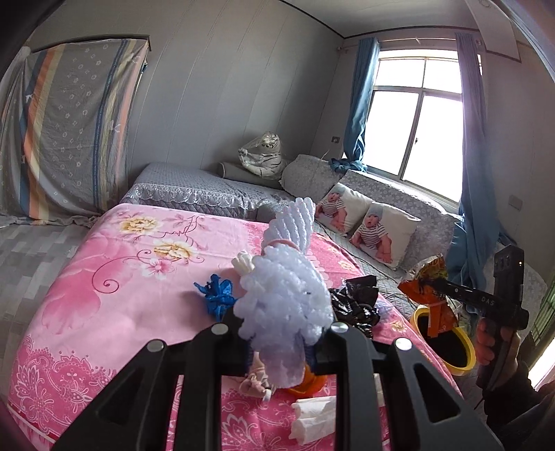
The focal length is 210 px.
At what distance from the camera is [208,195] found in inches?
54.51

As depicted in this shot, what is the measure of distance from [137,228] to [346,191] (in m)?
1.457

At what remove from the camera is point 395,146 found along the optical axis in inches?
71.20

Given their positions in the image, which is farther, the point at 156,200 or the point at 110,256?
the point at 156,200

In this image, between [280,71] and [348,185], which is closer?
[348,185]

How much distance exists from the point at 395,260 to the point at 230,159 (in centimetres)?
198.5

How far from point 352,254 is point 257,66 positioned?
2.272 meters

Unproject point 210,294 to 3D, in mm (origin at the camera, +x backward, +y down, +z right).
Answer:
(-311, 91, -104)

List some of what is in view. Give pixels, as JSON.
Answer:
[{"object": "yellow bin", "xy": [466, 342]}]

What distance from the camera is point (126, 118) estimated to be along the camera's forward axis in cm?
122.4

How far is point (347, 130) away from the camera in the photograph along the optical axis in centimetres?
191.2

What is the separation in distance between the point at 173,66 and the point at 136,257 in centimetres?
226.1

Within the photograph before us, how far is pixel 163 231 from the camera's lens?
465mm

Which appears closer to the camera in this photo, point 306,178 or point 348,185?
point 348,185

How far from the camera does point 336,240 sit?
1.276 metres

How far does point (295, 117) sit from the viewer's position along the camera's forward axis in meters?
2.401

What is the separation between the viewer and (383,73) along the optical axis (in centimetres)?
180.8

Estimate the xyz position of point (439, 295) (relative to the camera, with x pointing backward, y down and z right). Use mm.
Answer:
(-238, 87, 237)
